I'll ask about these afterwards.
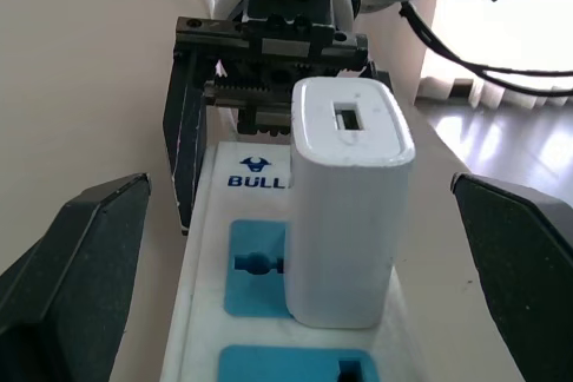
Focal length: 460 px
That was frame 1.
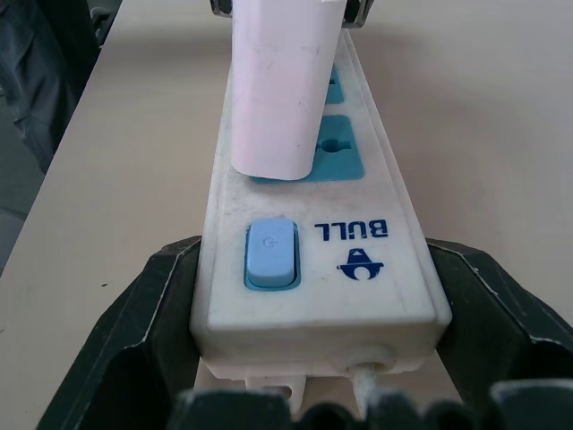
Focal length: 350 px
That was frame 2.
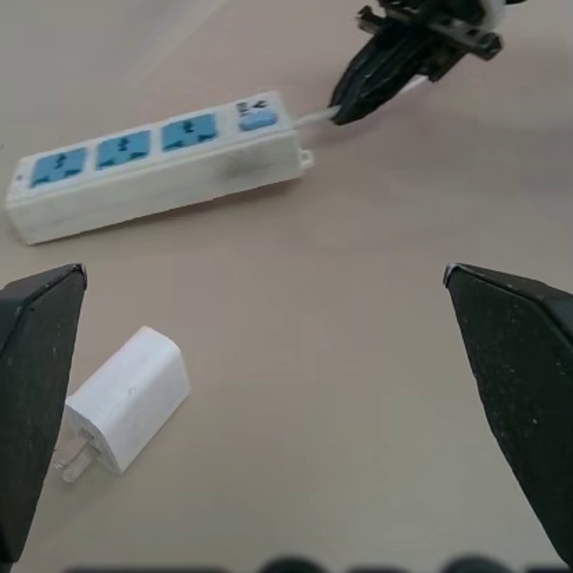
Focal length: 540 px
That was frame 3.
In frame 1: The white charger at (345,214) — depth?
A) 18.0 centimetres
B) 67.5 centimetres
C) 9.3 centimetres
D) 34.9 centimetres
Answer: C)
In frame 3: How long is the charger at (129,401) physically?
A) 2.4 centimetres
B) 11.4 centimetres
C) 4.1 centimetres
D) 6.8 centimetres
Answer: D)
